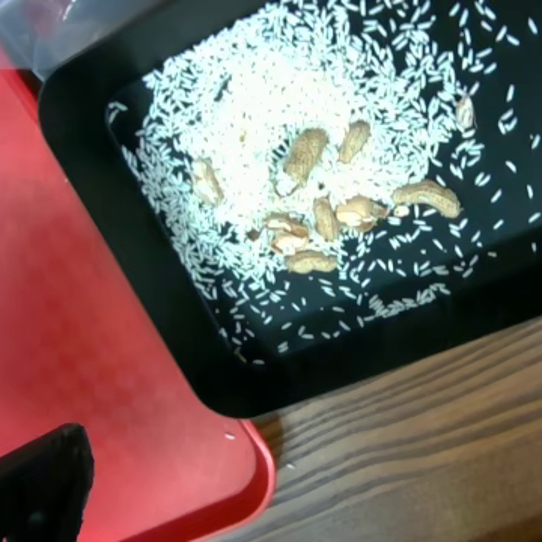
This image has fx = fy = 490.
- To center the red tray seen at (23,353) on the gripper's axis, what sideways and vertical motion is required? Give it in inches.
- left by 7 in and down by 4 in
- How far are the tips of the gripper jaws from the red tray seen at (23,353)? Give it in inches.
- 11 in
